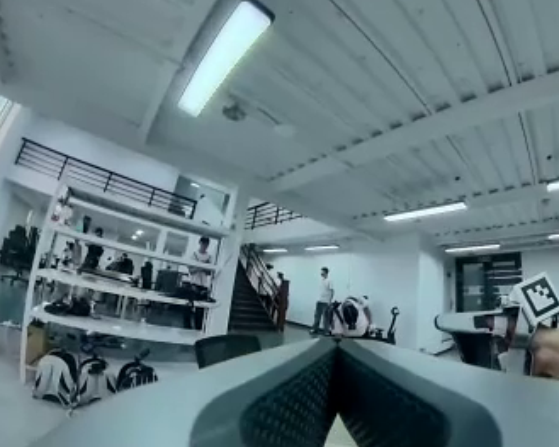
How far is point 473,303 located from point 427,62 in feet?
17.041

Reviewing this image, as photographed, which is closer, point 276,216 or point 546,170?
point 546,170

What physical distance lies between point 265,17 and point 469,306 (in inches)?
237.65

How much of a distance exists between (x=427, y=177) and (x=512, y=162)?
1086mm

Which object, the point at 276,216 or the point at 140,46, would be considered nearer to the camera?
the point at 140,46

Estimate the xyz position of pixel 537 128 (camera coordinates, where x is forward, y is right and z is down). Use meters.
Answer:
(1.551, 2.368, -0.897)

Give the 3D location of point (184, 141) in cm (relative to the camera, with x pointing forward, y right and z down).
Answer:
(324.6, -125.6, -104.0)

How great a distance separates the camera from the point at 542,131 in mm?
1555

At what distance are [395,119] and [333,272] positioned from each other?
3.903 meters

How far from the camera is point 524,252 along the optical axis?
12.997ft

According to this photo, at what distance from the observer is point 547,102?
1.106 metres

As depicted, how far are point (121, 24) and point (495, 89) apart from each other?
9.733 feet

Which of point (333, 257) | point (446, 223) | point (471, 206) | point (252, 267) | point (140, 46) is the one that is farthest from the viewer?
point (252, 267)

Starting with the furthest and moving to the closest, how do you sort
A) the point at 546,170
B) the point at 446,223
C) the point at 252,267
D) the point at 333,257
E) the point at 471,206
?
the point at 252,267, the point at 333,257, the point at 446,223, the point at 471,206, the point at 546,170

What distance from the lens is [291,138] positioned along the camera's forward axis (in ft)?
9.090

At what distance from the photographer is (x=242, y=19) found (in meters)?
1.114

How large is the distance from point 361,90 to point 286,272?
196.59 inches

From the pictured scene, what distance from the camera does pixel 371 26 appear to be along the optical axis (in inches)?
51.17

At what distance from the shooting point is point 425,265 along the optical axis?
4.451m

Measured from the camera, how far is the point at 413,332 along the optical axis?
4.119m

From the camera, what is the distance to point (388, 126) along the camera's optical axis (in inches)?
87.05

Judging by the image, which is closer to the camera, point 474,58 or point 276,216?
point 474,58

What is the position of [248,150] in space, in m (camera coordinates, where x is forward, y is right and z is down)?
(3.217, -0.402, -0.922)
